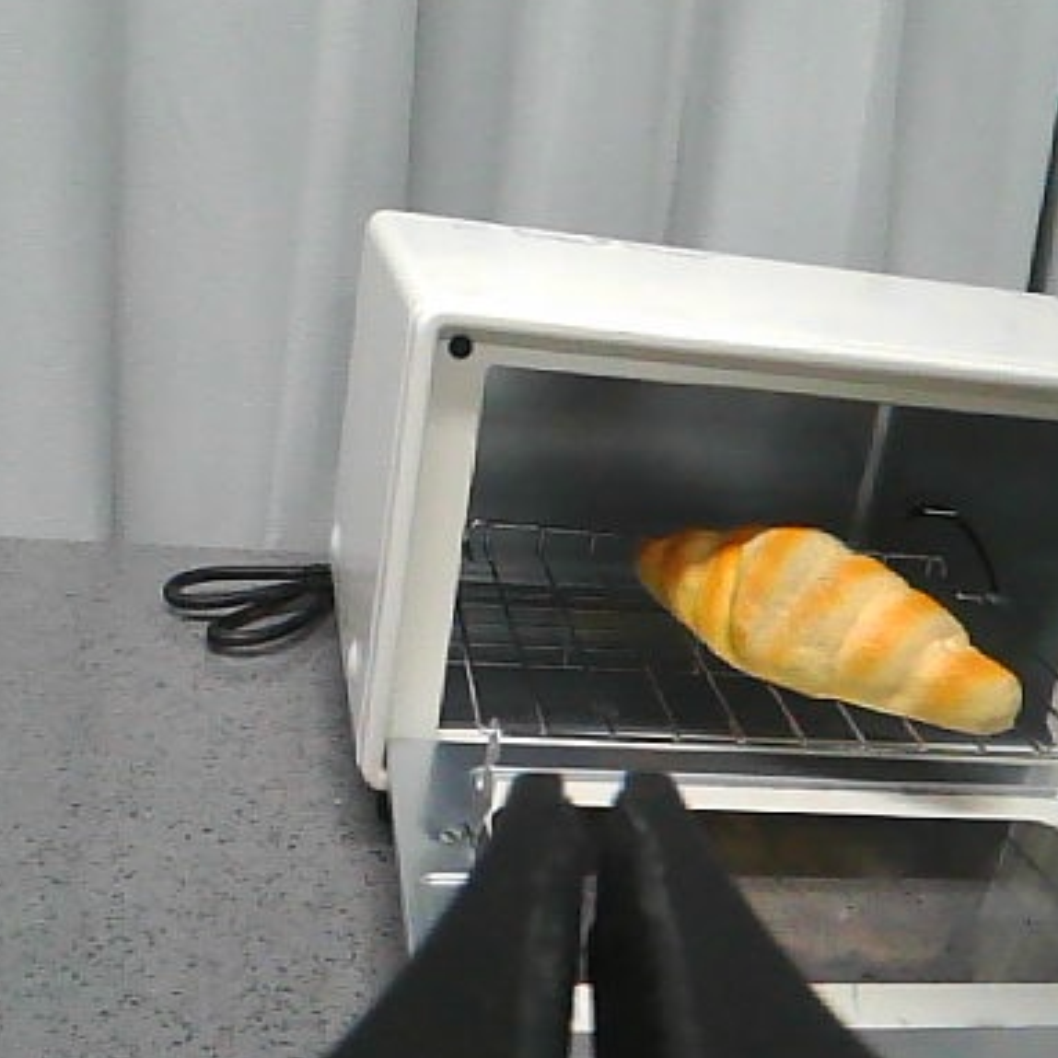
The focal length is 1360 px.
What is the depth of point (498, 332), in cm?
43.8
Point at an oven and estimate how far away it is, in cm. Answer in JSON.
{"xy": [570, 399], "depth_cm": 70.3}
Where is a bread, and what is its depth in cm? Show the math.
Position in the image: (796, 609)
Edge pixels: (642, 551), (1017, 685)
Apparent span = sqrt((1017 - 642)**2 + (685 - 551)**2) = 398 px
Actual span ~ 15.4 cm
Depth = focal length * actual span / apparent span = 1360 * 15.4 / 398 = 52.6 cm
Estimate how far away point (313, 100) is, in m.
0.677
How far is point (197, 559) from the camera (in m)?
0.711
